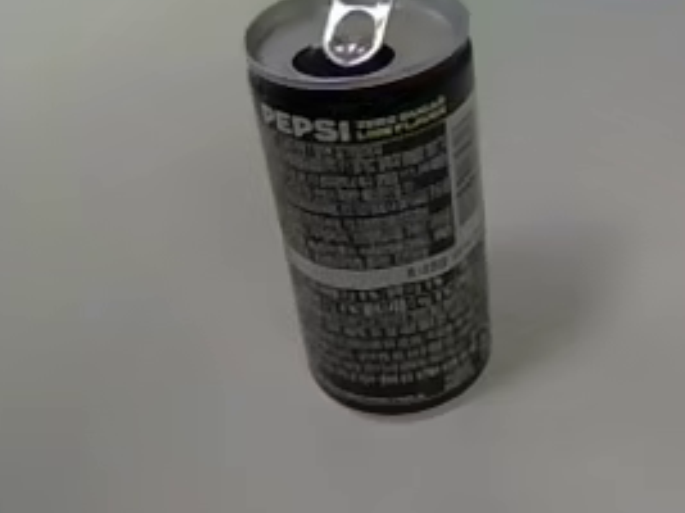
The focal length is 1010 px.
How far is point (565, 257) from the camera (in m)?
0.315
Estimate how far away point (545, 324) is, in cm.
29.3
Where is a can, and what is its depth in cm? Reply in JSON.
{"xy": [368, 114], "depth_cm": 21.5}
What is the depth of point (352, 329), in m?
0.253
